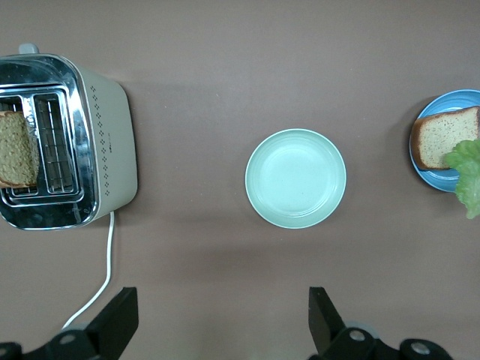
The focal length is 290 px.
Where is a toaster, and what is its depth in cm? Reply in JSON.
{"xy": [76, 110], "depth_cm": 40.4}
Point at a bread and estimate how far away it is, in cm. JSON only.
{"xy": [19, 153], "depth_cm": 41.1}
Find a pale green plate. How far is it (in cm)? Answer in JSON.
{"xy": [295, 174], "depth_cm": 59.0}
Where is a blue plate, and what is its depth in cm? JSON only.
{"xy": [444, 180], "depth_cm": 57.9}
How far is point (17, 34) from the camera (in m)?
0.564
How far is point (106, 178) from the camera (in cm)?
44.9
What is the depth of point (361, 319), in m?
0.637
